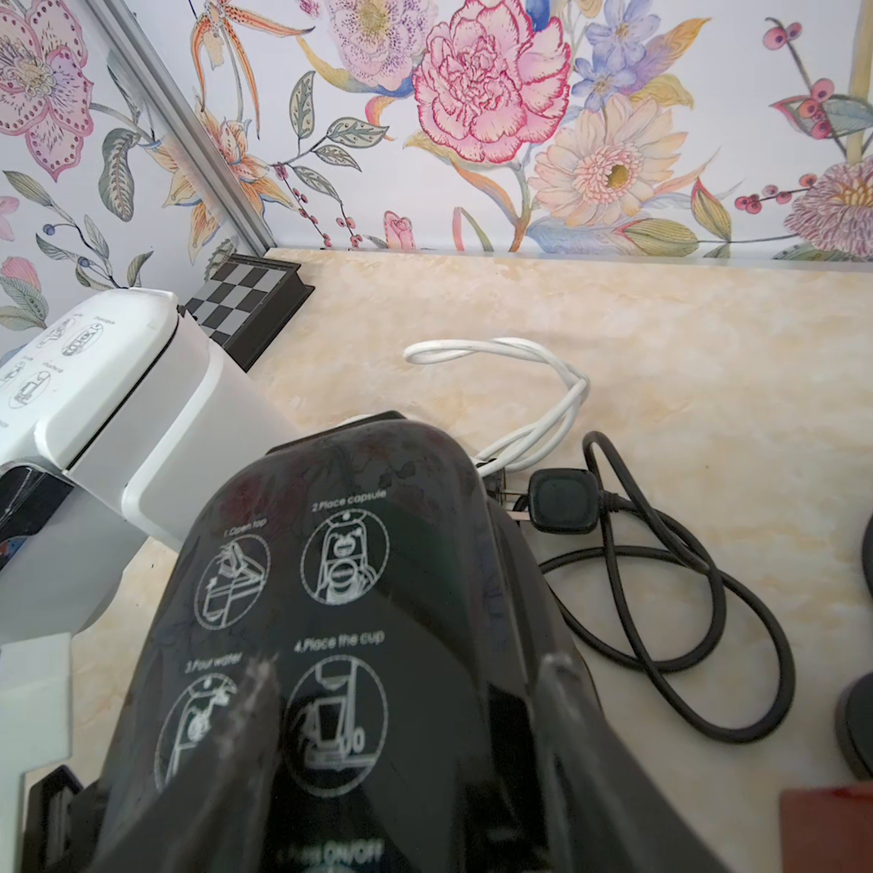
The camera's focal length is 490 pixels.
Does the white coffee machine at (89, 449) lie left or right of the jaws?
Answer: Left
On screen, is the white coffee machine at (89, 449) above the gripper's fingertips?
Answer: Yes
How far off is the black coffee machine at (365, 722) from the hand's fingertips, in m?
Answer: 0.01 metres
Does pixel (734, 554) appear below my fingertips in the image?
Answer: No
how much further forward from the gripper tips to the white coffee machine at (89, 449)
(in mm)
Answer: 131 millimetres
